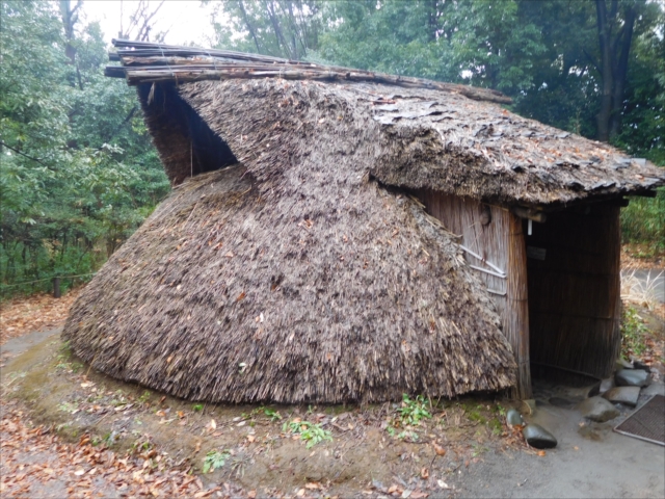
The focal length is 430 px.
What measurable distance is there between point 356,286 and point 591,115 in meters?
15.6

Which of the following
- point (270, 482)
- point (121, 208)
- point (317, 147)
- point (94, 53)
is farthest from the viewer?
point (94, 53)

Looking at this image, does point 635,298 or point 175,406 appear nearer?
point 175,406

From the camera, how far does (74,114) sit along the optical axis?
43.7ft

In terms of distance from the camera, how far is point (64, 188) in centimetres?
1037

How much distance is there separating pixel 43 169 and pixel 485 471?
9.44m

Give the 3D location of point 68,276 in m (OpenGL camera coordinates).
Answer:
(-7.06, -0.71, -11.57)

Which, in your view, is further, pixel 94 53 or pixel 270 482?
pixel 94 53

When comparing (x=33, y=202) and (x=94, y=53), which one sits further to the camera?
(x=94, y=53)

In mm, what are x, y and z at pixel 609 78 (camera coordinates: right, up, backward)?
(9468, 5844, -14820)

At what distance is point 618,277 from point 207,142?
6.90 m

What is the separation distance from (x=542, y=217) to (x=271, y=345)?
2882mm

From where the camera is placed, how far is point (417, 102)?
650 cm

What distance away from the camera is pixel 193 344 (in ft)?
14.6

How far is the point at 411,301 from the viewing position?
14.7ft

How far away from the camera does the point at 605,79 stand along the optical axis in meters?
14.8

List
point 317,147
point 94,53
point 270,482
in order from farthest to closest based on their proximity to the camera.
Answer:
point 94,53 > point 317,147 > point 270,482

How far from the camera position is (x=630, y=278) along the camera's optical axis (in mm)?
9352

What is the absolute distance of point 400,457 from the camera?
382 centimetres

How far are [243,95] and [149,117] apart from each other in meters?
2.35

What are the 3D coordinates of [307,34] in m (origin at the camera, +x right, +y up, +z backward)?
(-1.23, 10.36, -20.94)

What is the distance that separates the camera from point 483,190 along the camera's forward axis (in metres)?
4.30

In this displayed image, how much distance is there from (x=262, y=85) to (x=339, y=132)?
1.59 metres
